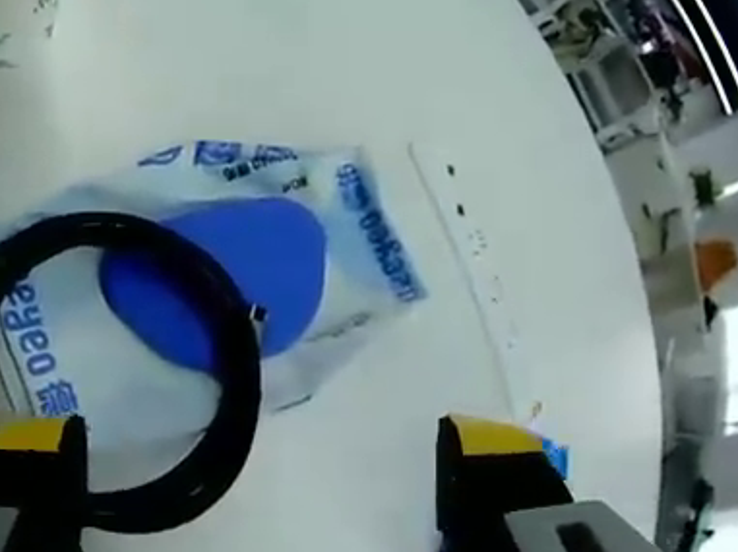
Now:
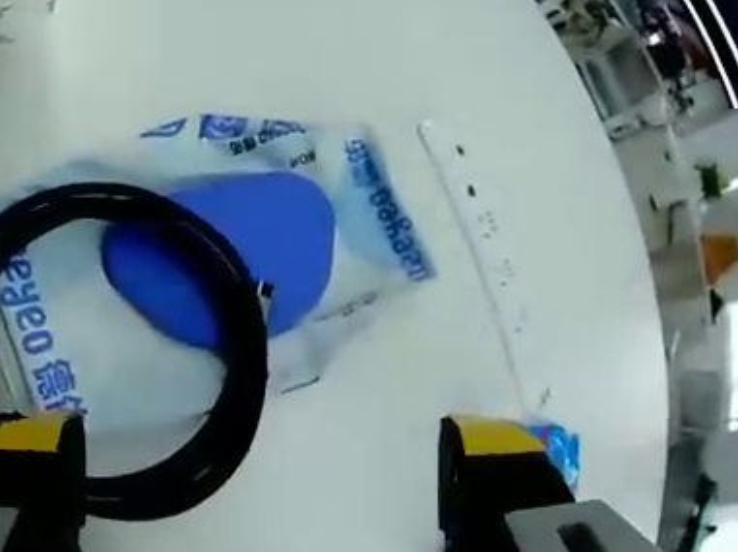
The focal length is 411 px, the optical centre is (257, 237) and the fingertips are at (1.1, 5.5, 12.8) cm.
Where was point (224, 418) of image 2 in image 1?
[219, 437]
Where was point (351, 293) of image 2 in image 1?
[342, 314]
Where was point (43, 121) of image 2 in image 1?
[43, 146]
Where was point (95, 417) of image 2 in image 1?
[97, 435]
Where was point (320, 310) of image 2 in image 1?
[312, 332]
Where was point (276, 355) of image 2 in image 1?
[269, 375]
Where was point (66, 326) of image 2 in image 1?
[68, 348]
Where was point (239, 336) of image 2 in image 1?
[233, 357]
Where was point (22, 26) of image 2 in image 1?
[21, 51]
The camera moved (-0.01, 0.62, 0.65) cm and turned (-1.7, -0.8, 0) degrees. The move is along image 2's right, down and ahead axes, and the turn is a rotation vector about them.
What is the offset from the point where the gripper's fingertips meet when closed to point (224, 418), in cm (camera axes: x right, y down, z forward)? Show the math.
Same point in image 1: (219, 437)
Lens distortion: too large to triangulate
Depth: about 15.7 cm
Right of the camera: about -1.4 cm
Down from the camera: about 7.5 cm
From the fingertips = (right, down, depth) - fingertips = (-1.4, 7.5, 15.7) - (1.1, 5.5, 12.8) = (-2.5, 2.0, 2.9) cm
Between the fingers? no
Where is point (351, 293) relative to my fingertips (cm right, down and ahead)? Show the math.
Same point in image 1: (342, 314)
Lens distortion: small
Corrected for the turn = (342, 314) rotated by (1.7, 0.8, 0) degrees = (348, 302)
Parallax in y = 302 - 293 = 9 px, too small to triangulate
Depth: about 19.7 cm
Right of the camera = (x - centre x) * depth / focal length = (351 - 257) * 19.7 / 411 = 4.5 cm
Down from the camera = (y - centre y) * depth / focal length = (293 - 237) * 19.7 / 411 = 2.7 cm
From the fingertips = (right, down, depth) - fingertips = (4.5, 2.7, 19.7) - (1.1, 5.5, 12.8) = (3.4, -2.8, 6.9) cm
Between the fingers? no
